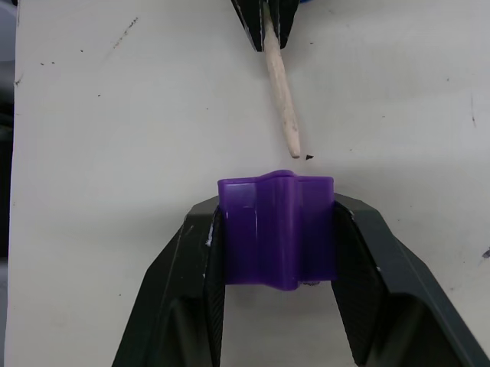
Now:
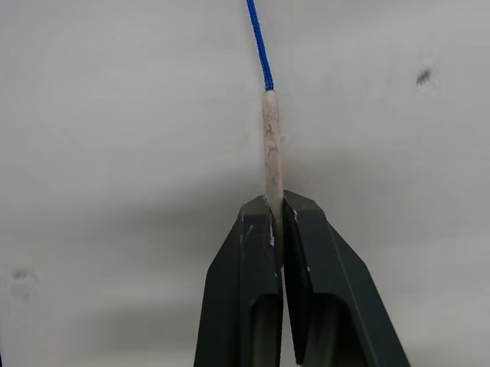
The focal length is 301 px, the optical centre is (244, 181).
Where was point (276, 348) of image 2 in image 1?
on the gripper
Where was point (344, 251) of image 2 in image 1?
on the gripper
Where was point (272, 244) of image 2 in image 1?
on the gripper
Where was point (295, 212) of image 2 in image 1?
on the gripper
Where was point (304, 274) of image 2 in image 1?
on the gripper
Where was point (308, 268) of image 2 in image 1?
on the gripper
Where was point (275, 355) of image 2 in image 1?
on the gripper
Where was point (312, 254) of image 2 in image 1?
on the gripper
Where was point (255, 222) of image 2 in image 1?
on the gripper
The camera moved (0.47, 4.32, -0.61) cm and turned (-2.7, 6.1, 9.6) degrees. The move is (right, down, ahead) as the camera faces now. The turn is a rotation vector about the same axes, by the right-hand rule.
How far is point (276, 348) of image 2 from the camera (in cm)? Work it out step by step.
Match in image 1: it moves with the camera, so can't triangulate
Depth ~ 6.5 cm
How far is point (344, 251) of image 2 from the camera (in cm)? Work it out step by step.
Match in image 1: it moves with the camera, so can't triangulate
Depth ~ 6.8 cm
